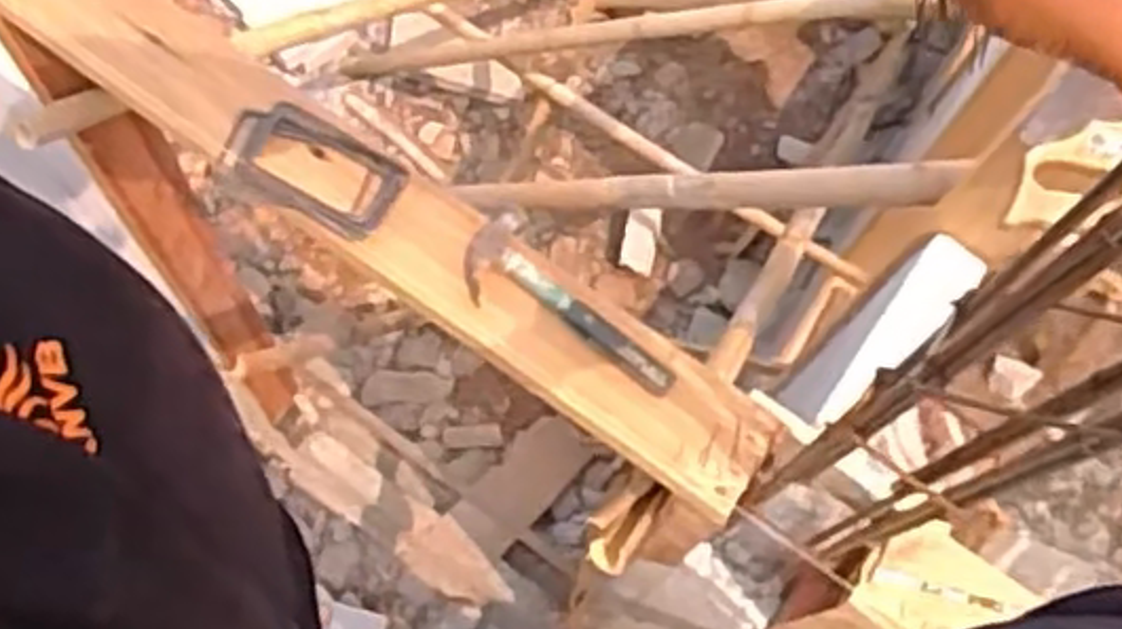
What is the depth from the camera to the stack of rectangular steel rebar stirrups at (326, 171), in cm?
121.9
